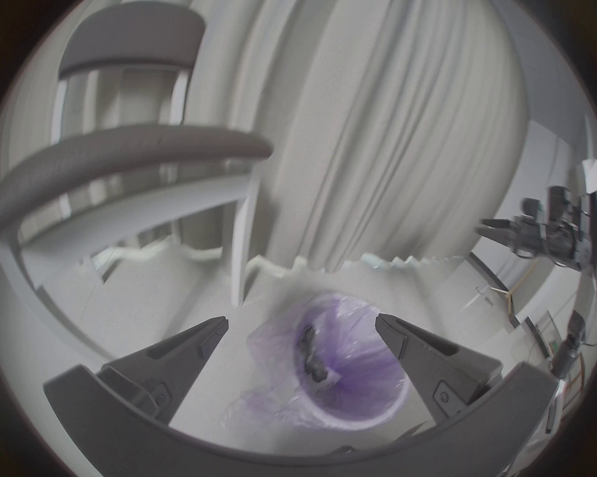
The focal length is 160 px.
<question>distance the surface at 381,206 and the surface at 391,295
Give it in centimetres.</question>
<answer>43.7 centimetres</answer>
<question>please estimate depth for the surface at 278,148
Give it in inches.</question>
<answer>15.4 inches</answer>
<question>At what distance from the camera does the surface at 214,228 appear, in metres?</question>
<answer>0.527 metres</answer>
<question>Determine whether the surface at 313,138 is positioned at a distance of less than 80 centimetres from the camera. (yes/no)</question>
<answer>yes</answer>
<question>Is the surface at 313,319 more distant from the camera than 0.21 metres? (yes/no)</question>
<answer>yes</answer>
